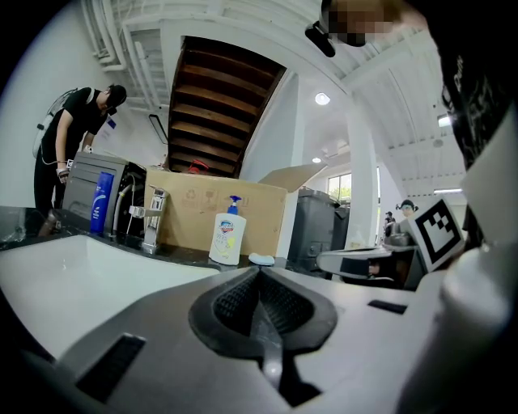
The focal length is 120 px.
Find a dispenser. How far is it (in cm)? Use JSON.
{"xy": [227, 235], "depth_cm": 33.2}
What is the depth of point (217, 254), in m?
0.330
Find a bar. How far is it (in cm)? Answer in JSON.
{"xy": [261, 259], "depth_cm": 38.3}
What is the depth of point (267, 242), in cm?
48.5
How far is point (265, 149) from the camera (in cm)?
141.5
